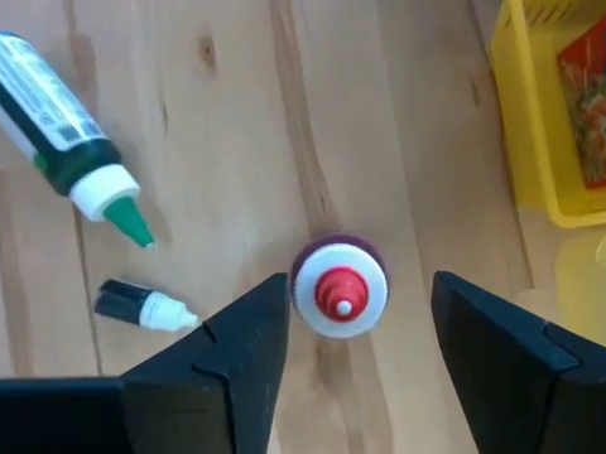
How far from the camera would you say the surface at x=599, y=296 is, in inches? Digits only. 6.4
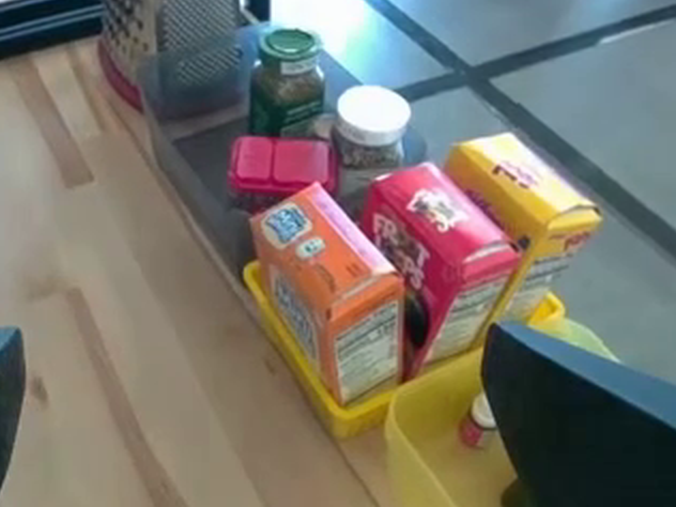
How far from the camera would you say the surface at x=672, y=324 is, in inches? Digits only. 63.8
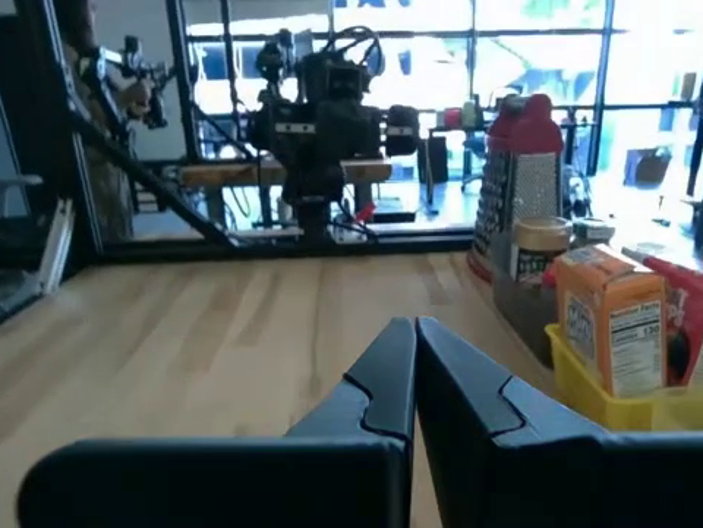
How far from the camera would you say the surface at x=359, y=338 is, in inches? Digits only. 20.2
